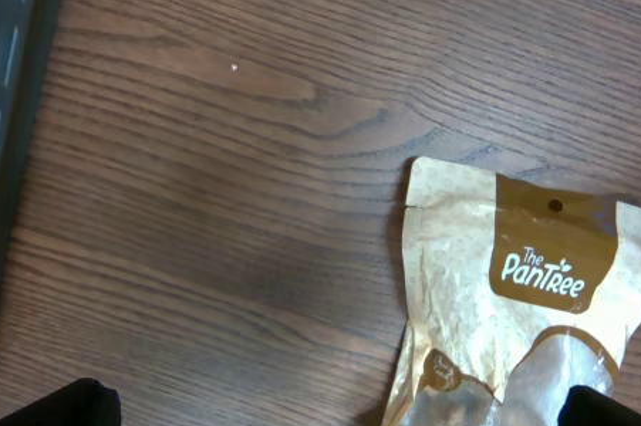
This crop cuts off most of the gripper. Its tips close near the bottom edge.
Is the tan printed label located at (556, 237) within a radius of 7 cm around the gripper fingertips? No
Is the gold pouch within a radius of 8 cm around the gripper fingertips? No
